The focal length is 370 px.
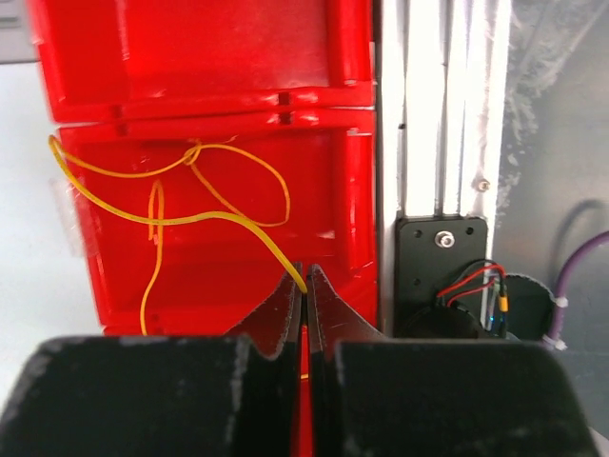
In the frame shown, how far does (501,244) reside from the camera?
29.7cm

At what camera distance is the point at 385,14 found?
0.256m

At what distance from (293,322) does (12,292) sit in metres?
0.326

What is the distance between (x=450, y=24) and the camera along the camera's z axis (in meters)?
0.257

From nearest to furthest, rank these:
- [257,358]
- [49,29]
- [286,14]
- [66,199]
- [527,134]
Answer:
1. [257,358]
2. [49,29]
3. [66,199]
4. [286,14]
5. [527,134]

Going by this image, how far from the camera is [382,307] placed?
31.2 centimetres

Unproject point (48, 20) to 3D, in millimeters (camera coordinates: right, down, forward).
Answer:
(-129, -104, 182)

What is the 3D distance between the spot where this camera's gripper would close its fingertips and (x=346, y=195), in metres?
0.106

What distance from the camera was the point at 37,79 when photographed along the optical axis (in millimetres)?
262

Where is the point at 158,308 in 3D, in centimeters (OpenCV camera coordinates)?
(-9.1, 4.7, 22.4)

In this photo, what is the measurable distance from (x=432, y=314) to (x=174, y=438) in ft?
0.941

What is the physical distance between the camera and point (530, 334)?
0.320 metres

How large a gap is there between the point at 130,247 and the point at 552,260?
0.323 meters

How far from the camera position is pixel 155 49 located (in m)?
0.255

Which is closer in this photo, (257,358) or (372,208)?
(257,358)

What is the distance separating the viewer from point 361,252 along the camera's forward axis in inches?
9.97

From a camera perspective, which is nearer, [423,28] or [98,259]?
[98,259]

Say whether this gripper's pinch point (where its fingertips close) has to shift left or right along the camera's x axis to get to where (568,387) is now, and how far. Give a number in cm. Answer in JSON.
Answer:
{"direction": "right", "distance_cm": 2.4}

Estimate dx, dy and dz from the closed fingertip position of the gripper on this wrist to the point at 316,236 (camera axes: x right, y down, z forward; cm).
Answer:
(0.7, -1.2, 14.3)

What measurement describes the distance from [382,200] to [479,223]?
0.258ft

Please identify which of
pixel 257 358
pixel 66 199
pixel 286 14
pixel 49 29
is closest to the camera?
pixel 257 358

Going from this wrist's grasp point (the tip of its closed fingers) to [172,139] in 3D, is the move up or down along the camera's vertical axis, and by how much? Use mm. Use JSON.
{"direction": "up", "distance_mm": 66}

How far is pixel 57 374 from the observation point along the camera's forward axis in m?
0.032

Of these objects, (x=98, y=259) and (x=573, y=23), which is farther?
(x=573, y=23)

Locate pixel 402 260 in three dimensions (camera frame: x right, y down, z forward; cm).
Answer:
(7.5, 2.4, 29.9)

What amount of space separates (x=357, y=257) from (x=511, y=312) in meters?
0.161
